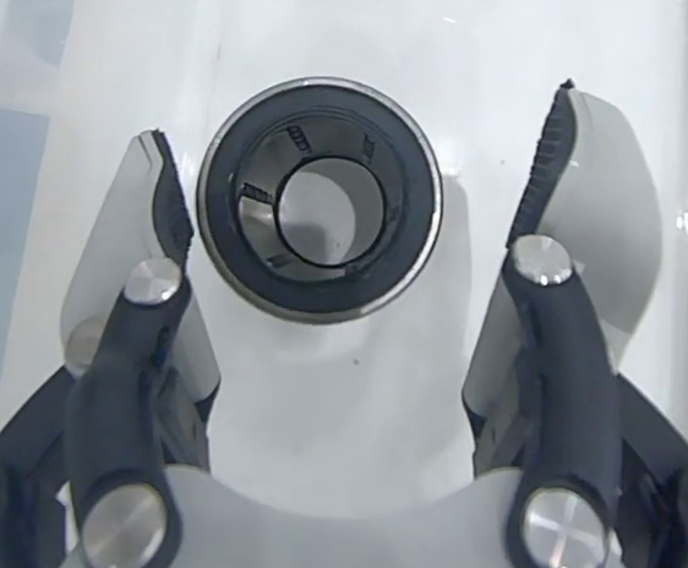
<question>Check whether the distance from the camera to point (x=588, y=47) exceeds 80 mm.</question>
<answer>Yes</answer>
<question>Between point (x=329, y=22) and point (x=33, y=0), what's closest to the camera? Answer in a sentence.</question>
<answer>In the comparison between point (x=329, y=22) and point (x=33, y=0), the closer to the camera is point (x=33, y=0).</answer>
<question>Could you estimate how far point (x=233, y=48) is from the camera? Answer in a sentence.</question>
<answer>Measured from the camera, point (x=233, y=48) is 186 mm away.</answer>
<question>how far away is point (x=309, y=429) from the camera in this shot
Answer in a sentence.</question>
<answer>In this image, the depth of point (x=309, y=429) is roughly 196 mm.</answer>
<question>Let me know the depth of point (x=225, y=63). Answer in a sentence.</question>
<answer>Relative to the camera, point (x=225, y=63) sits at a depth of 186 mm.</answer>
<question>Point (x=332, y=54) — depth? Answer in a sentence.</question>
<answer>The distance from the camera to point (x=332, y=54) comes out to 185 mm.</answer>
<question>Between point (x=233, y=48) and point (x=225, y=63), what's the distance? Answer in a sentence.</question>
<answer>Going straight from point (x=233, y=48) to point (x=225, y=63) covers 6 mm.</answer>
